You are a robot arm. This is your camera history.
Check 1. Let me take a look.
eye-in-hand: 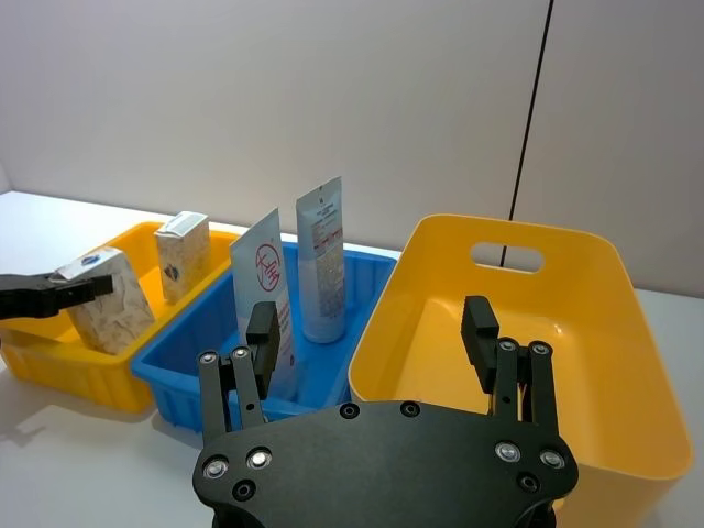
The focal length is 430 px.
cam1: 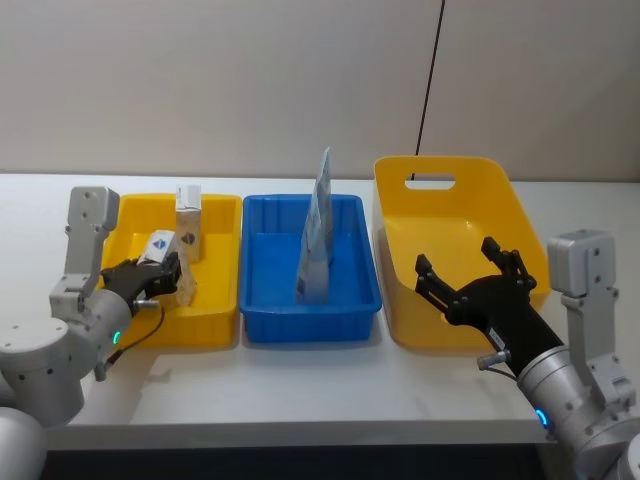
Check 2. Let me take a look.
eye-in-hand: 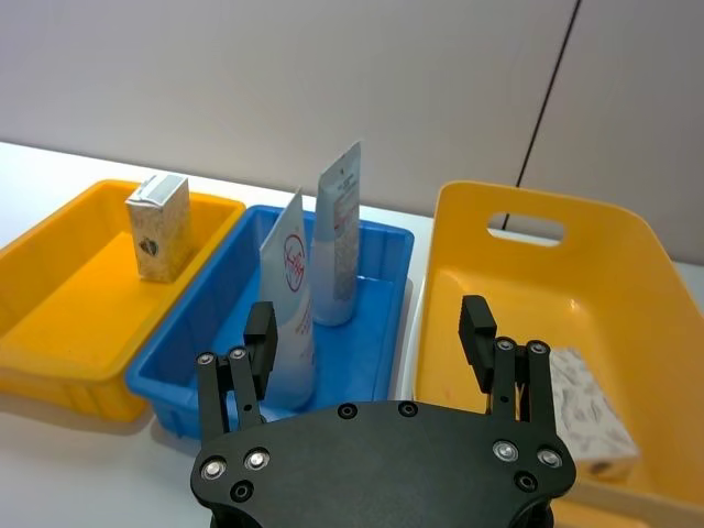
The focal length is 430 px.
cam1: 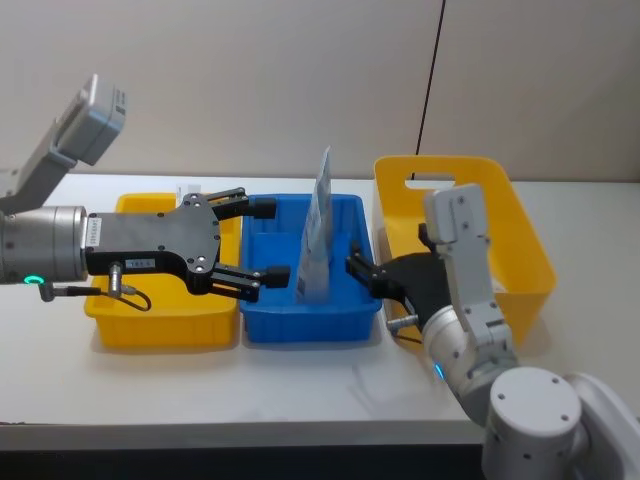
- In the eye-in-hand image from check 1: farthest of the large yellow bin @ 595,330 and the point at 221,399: large yellow bin @ 595,330
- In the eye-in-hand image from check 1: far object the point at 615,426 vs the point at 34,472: point at 34,472
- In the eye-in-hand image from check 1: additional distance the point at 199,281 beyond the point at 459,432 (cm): 41.4
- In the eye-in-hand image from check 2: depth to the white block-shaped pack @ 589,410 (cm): 32.1
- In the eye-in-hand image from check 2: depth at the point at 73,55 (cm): 54.0
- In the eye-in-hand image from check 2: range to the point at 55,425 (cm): 32.6
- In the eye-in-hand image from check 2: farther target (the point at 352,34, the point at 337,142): point at 337,142
